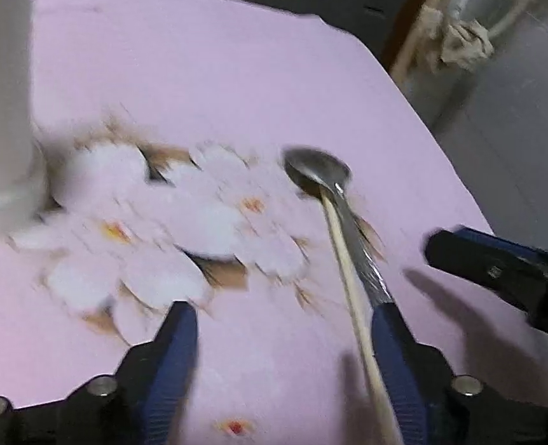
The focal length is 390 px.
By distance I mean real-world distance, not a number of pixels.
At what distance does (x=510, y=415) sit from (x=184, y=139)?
209 millimetres

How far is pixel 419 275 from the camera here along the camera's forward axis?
20.6cm

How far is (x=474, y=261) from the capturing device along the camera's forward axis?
156mm

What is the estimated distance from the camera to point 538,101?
0.612 metres

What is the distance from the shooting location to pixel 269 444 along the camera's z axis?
0.409 feet

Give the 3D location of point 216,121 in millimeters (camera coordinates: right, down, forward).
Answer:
(-37, -65, 245)

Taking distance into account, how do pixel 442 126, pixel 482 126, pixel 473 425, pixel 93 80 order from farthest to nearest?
1. pixel 442 126
2. pixel 482 126
3. pixel 93 80
4. pixel 473 425

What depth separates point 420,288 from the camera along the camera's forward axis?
0.200 metres

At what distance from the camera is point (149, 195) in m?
0.183

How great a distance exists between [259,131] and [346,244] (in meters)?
0.098

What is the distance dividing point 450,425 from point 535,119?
2.529ft

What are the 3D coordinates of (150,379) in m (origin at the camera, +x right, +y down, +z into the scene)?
(-0.029, 0.036, 0.083)

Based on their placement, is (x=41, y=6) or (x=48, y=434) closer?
(x=48, y=434)

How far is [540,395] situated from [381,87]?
311 mm

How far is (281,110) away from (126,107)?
11.1 cm

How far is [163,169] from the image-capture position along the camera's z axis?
19.5 cm

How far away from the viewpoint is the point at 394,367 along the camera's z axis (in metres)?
0.096

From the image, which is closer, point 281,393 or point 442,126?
point 281,393

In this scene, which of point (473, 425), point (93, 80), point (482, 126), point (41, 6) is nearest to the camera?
point (473, 425)

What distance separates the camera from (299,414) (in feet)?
0.444

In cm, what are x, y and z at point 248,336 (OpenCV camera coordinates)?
(-1.0, 4.5, 15.1)

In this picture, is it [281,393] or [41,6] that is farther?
[41,6]

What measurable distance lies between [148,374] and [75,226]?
0.104 metres
